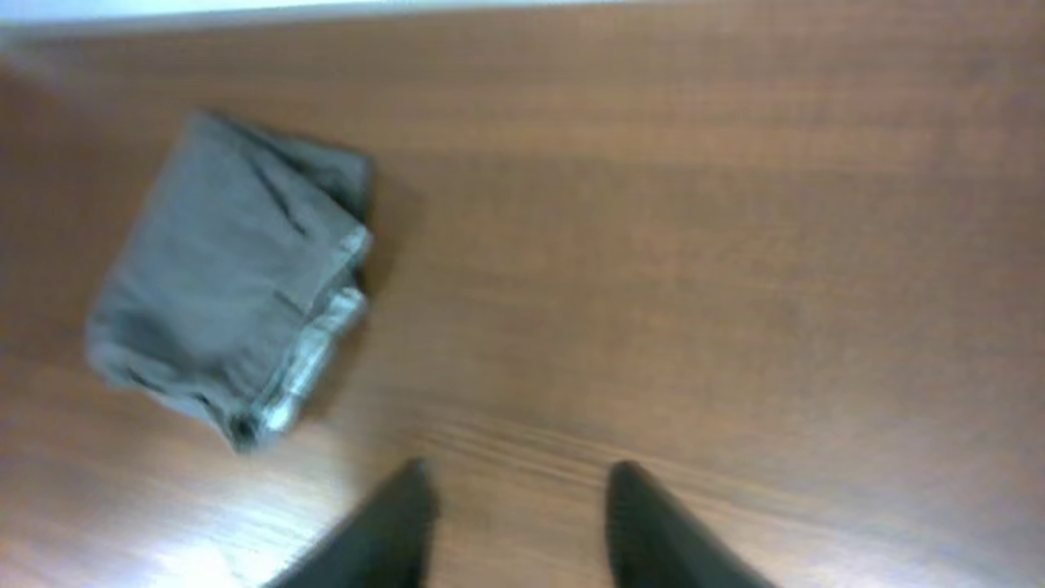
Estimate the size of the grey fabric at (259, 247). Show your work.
Physical size ≈ 28.7 cm
Edge pixels: (176, 409), (312, 145)
Size in pixels = √((312 - 176)² + (409 - 145)²) = 297 px
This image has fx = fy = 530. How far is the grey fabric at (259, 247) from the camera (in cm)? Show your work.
Distance = focal length × physical size / size in pixels = 530 × 28.7 / 297 = 51.2 cm
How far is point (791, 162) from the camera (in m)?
0.408
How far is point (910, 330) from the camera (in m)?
0.372
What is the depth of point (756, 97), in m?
0.421
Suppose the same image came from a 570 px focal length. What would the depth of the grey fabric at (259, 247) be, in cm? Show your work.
Distance = focal length × physical size / size in pixels = 570 × 28.7 / 297 = 55.1 cm
